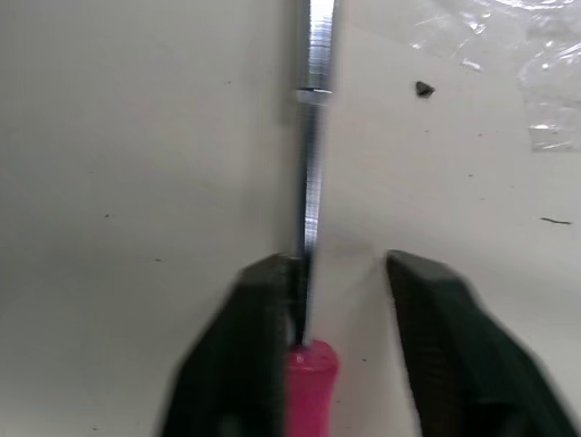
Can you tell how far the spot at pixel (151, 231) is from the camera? 100mm
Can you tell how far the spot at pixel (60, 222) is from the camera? 100mm
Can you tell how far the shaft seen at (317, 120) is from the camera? 98mm
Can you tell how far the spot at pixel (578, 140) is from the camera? 100mm
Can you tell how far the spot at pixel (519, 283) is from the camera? 102mm
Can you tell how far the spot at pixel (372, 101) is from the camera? 97mm
